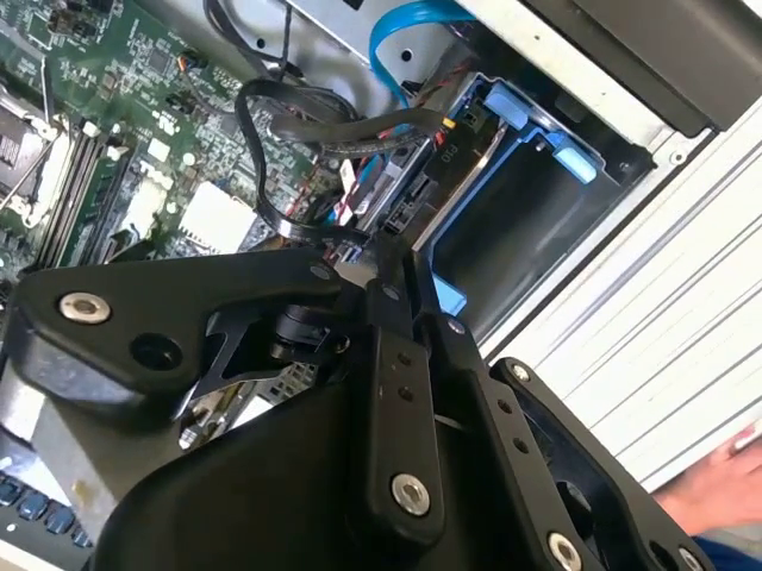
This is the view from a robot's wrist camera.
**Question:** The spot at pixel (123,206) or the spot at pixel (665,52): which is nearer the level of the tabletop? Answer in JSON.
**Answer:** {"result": "spot at pixel (123,206)"}

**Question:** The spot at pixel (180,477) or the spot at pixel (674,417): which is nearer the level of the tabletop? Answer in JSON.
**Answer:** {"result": "spot at pixel (674,417)"}

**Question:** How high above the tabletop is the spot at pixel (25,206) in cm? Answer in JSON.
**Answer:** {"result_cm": 1.9}

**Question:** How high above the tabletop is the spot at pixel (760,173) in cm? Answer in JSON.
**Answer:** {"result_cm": 0.0}

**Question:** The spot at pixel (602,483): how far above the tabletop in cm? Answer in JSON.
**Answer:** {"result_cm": 26.0}

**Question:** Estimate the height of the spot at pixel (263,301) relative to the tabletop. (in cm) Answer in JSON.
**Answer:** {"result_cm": 25.0}

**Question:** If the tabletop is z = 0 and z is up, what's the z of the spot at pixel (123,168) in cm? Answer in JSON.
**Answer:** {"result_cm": 2.0}

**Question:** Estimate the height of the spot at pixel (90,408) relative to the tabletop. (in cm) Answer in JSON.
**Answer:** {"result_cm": 28.5}

